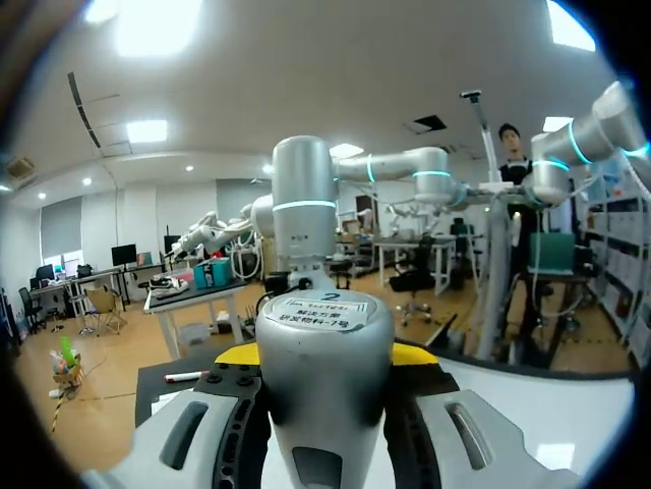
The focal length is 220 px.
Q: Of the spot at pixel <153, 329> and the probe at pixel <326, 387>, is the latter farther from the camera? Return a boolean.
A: False
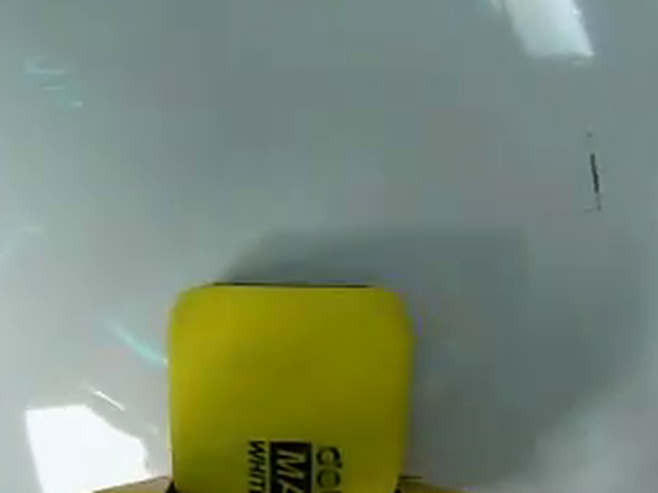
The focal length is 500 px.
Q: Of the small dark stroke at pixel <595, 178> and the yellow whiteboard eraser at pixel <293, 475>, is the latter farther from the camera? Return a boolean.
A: False
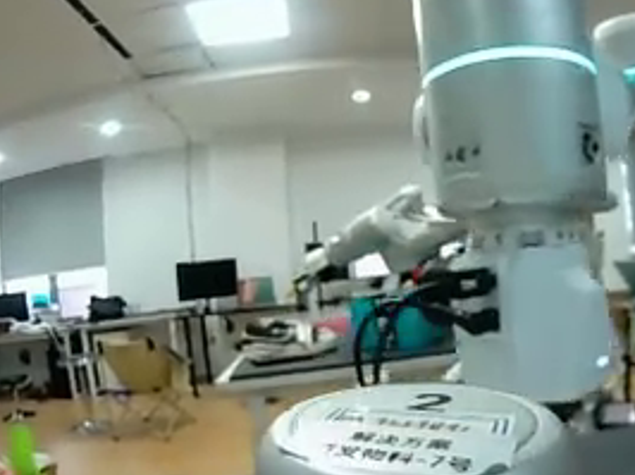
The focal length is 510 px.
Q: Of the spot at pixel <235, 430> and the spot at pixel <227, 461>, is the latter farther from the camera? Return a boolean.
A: False
